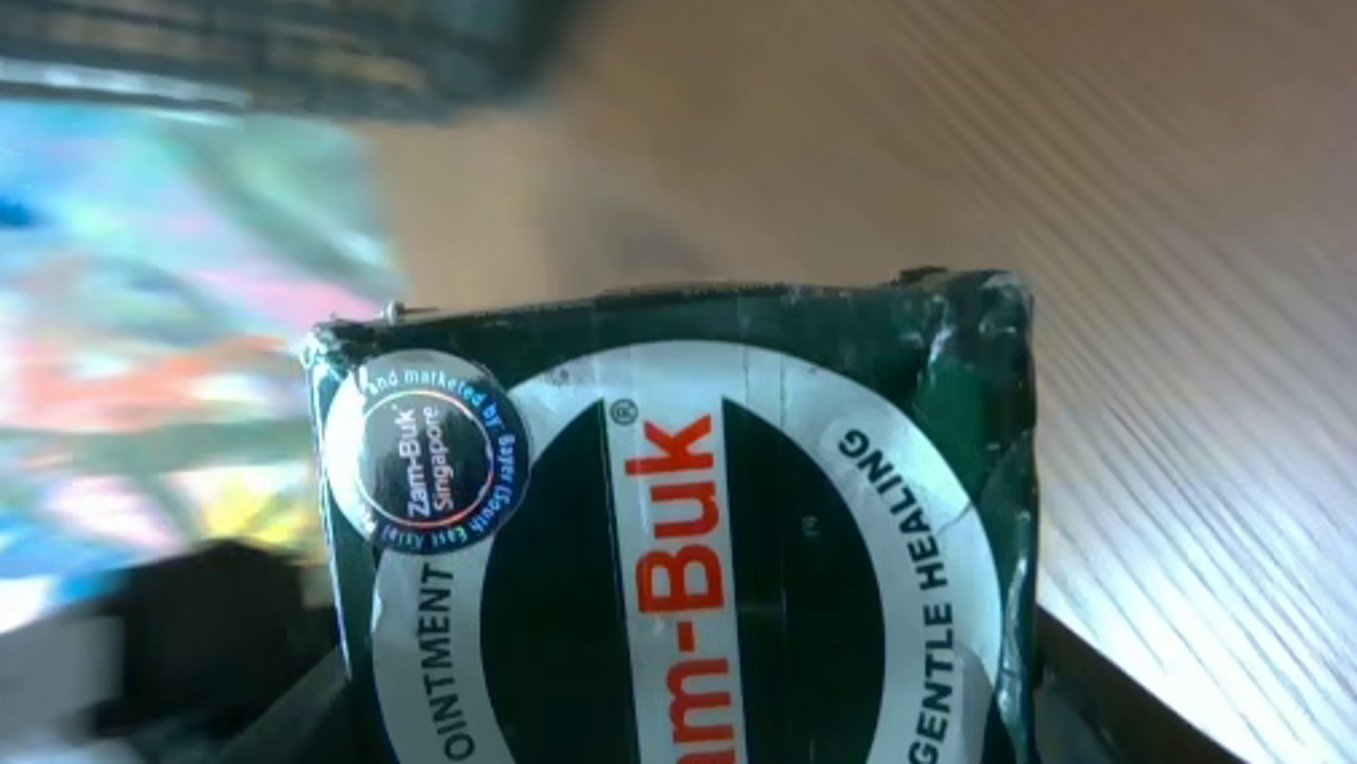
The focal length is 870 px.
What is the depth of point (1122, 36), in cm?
18.4
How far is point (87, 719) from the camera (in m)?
0.318
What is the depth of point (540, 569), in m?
0.074
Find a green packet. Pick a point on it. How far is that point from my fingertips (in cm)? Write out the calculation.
Where the fingertips would meet: at (663, 680), depth ≈ 9.5 cm
Green packet: at (682, 489), depth ≈ 7.2 cm
Forward = object depth - fingertip depth = 7.2 - 9.5 = -2.3 cm
Right of the fingertips ≈ 0.2 cm
Down from the fingertips ≈ -2.4 cm
Straight-line distance = √(forward² + right² + down²) = √((-2.3)² + 0.2² + (-2.4)²) = 3.3 cm
